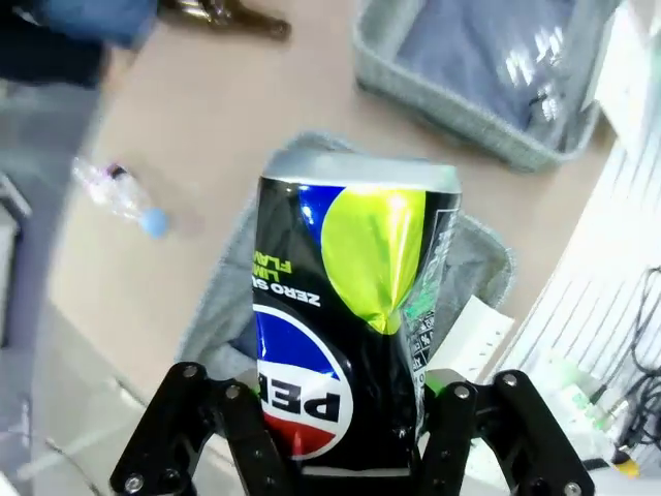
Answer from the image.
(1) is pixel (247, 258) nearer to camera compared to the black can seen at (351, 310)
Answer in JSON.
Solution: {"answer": false}
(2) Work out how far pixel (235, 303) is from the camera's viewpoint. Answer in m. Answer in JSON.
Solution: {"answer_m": 0.377}
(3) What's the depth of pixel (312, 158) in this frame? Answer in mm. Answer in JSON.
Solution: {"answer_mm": 85}
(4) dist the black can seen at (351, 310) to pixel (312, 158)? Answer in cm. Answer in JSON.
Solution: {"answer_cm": 3.6}
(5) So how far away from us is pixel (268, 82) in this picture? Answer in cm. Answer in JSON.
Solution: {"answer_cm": 39.1}
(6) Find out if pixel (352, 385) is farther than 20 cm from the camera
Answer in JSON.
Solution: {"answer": false}
